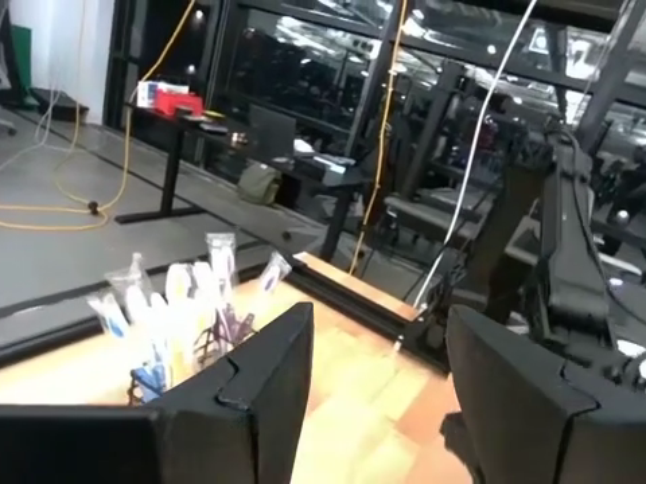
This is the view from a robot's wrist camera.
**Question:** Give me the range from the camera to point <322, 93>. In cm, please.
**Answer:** 381.2 centimeters.

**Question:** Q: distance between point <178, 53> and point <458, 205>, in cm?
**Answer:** 404.5 centimeters.

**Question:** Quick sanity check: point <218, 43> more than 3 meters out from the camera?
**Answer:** Yes.

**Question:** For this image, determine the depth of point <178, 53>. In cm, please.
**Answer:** 435.6 centimeters.

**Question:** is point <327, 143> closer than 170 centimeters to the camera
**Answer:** No.

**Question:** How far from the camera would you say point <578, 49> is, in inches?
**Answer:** 116.9 inches.

